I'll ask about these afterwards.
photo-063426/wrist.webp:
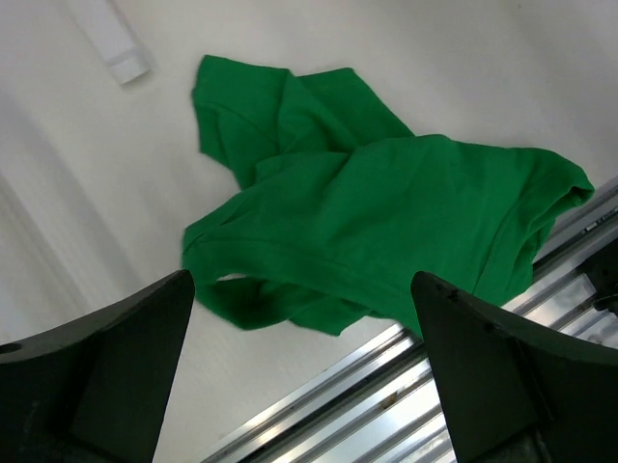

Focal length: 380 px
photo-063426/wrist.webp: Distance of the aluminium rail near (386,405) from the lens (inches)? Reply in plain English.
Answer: The estimated depth of the aluminium rail near (386,405) from the camera is 12.7 in.
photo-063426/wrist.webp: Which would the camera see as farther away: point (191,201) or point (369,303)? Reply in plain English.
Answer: Of point (191,201) and point (369,303), the one with the larger depth is point (191,201).
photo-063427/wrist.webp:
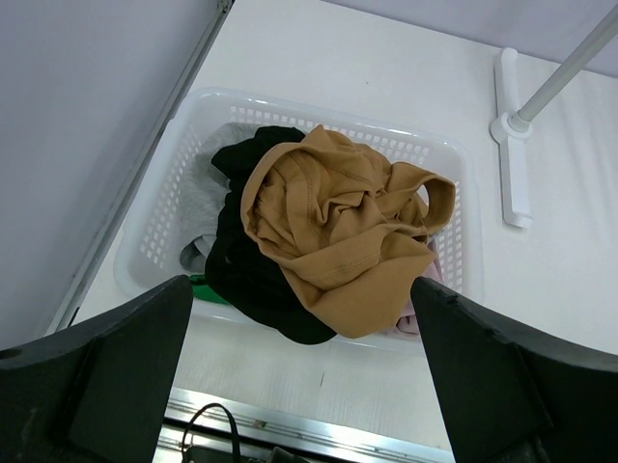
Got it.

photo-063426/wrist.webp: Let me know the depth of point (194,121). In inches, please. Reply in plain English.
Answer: Measured from the camera, point (194,121) is 12.8 in away.
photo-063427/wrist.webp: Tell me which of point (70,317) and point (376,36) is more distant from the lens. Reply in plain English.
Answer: Of point (70,317) and point (376,36), the more remote from the camera is point (376,36).
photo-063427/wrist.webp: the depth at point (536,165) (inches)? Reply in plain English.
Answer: Judging by eye, point (536,165) is 23.4 in from the camera.
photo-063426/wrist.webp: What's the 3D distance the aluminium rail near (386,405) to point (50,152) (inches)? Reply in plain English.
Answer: The distance separating the aluminium rail near (386,405) and point (50,152) is roughly 14.1 in.
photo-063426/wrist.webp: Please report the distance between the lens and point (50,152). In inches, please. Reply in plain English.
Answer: Point (50,152) lies at roughly 12.4 in from the camera.
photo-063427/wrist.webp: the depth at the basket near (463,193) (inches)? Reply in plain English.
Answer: The distance between the lens and the basket near (463,193) is 16.6 in.
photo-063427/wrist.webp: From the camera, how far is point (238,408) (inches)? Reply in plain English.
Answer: In camera coordinates, point (238,408) has a depth of 15.6 in.
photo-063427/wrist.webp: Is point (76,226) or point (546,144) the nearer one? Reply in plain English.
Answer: Out of point (76,226) and point (546,144), closest to the camera is point (76,226).
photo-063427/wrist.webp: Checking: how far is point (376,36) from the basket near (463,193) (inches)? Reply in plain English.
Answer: distance from point (376,36) to the basket near (463,193) is roughly 16.2 in
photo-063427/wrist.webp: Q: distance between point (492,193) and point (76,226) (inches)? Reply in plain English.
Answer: The 3D distance between point (492,193) and point (76,226) comes to 22.4 in.
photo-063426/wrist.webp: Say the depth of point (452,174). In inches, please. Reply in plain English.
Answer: The distance from the camera to point (452,174) comes out to 11.7 in.
